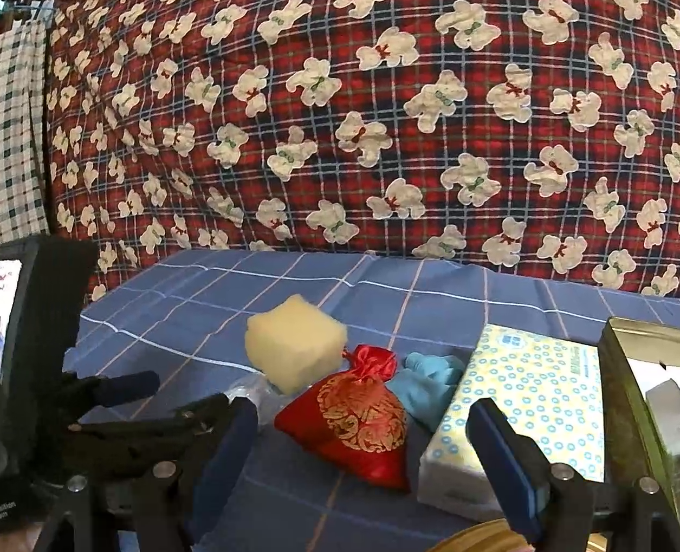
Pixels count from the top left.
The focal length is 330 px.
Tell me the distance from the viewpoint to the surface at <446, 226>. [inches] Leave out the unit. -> 16.9
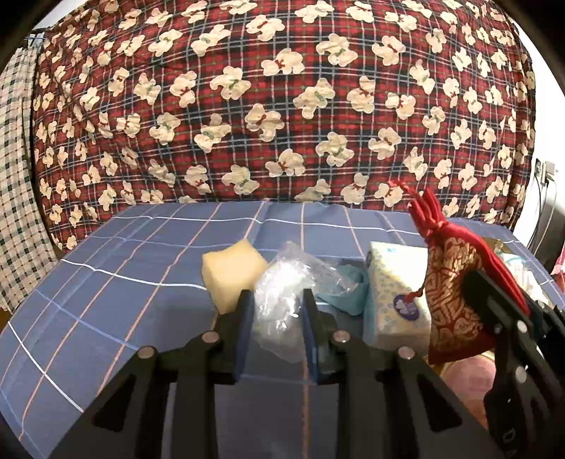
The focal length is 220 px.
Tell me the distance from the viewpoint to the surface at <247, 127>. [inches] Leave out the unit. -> 14.3
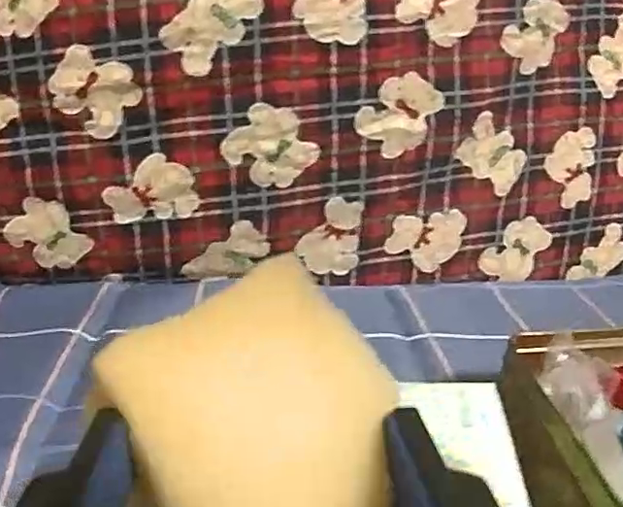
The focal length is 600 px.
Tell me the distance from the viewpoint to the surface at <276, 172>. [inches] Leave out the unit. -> 18.8
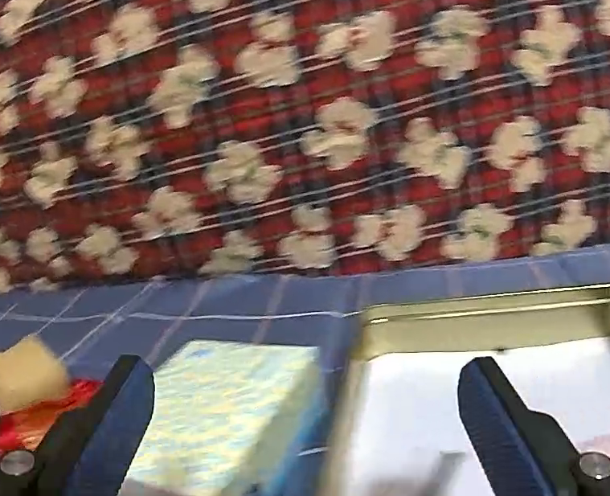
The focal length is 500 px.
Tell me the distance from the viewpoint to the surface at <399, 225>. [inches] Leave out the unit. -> 20.7
